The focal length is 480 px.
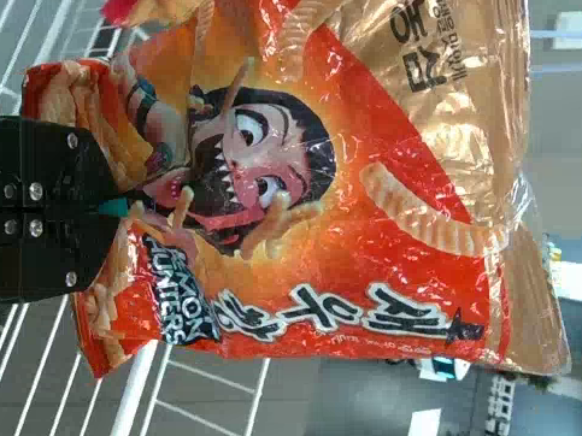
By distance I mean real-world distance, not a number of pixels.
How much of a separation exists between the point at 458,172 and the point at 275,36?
58 millimetres

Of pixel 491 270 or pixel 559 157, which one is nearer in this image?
pixel 491 270

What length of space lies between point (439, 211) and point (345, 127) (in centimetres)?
3.3

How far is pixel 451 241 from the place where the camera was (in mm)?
125

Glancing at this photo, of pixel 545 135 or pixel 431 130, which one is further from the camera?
pixel 545 135

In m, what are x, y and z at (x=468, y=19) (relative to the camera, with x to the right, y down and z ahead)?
(0.043, -0.049, 0.116)

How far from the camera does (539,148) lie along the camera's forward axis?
1.288 m

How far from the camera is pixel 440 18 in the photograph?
0.377 feet

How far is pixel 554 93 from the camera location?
4.280ft

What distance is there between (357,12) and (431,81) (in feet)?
0.083

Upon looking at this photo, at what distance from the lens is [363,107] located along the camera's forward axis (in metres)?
0.120

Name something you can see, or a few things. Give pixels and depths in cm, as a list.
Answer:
- snack bag (393, 184): 12.4 cm

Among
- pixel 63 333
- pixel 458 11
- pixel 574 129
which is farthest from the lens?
pixel 574 129

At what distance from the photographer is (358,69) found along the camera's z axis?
118 mm

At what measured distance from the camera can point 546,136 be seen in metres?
1.280

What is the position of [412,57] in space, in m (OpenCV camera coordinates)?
(0.030, -0.040, 0.117)

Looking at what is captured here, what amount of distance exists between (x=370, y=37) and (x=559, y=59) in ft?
4.858

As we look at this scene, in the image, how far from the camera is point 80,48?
20.00 inches
